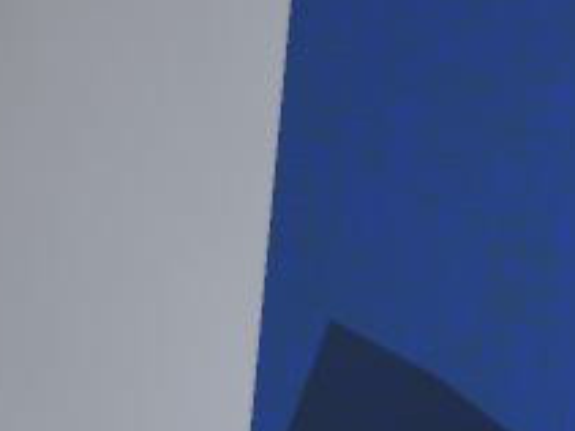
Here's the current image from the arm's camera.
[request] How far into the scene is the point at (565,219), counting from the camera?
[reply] Roughly 8.7 inches from the viewpoint.
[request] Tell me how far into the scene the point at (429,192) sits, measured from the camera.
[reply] 9.4 inches from the camera.
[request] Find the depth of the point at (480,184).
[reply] 9.2 inches.
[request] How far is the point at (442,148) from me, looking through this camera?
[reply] It's roughly 9.4 inches from the lens.
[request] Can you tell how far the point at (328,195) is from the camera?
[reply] Its depth is about 10.0 inches.
